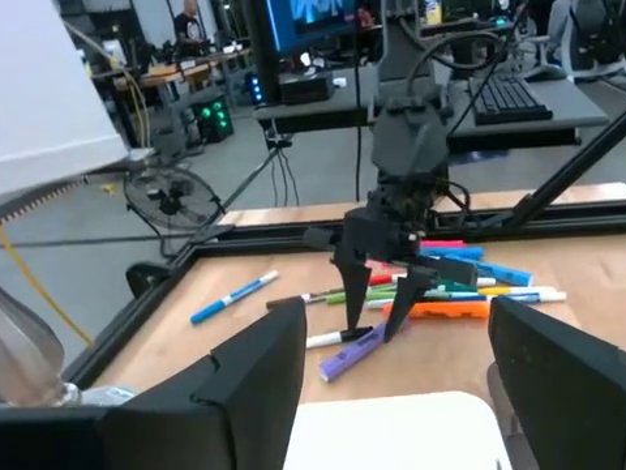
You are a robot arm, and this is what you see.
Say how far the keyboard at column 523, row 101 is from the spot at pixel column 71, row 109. 0.90 m
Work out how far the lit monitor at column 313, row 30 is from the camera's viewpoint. 1.08 m
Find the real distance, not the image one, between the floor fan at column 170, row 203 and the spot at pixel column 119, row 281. 0.54 m
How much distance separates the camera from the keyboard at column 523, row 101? 0.88 m
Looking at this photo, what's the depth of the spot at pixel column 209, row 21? 5.19 m
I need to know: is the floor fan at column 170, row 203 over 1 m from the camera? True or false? true
